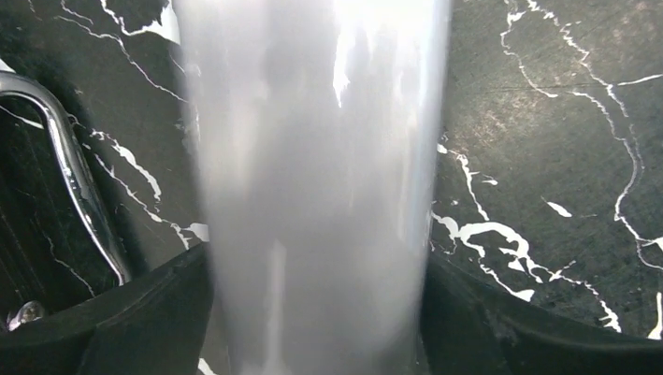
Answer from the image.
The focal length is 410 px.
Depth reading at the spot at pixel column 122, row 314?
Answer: around 0.08 meters
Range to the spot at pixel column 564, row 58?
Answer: around 0.13 meters
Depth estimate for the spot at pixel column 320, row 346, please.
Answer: around 0.12 meters
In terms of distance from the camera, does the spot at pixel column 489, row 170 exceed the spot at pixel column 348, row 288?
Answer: yes
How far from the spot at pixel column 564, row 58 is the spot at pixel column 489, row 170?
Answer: around 0.04 meters
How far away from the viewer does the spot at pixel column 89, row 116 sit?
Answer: around 0.15 meters
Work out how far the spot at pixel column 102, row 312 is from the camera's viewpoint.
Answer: around 0.08 meters
